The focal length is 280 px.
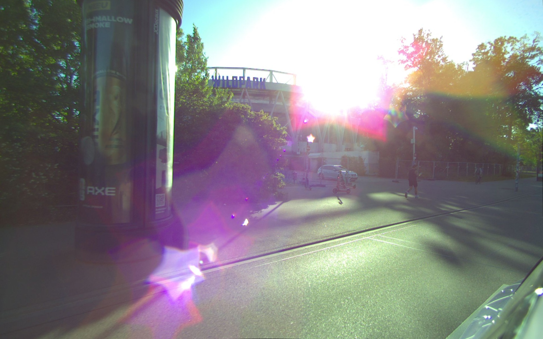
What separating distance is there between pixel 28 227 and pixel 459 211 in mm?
12778

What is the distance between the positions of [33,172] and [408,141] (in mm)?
38201

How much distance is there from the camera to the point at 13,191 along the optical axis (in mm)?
6846

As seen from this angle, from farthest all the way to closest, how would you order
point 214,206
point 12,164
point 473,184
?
point 473,184
point 214,206
point 12,164

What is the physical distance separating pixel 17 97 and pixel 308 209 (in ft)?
31.1

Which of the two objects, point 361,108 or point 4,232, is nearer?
point 4,232

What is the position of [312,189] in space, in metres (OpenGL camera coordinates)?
(2.58, -1.30, -16.35)

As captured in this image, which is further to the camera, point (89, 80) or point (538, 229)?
point (538, 229)

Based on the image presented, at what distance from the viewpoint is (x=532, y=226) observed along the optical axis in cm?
739

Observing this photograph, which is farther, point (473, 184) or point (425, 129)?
point (425, 129)

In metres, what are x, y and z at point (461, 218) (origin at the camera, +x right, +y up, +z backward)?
(5.76, -1.51, -8.35)

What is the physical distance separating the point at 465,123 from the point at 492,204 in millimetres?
29416

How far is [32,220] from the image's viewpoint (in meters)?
6.91

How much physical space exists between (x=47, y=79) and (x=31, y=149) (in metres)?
1.96

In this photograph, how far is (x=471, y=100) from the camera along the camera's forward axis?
1453 inches

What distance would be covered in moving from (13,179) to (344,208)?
30.2ft

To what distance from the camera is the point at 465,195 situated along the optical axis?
15.3 meters

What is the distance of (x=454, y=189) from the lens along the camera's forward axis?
1907cm

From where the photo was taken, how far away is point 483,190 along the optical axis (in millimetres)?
18481

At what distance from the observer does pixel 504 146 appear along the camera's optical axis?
5099 centimetres

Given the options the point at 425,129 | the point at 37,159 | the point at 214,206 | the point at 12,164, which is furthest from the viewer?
the point at 425,129

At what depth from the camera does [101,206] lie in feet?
14.0

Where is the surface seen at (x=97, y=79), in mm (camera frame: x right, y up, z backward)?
(-2590, 1268, -4272)
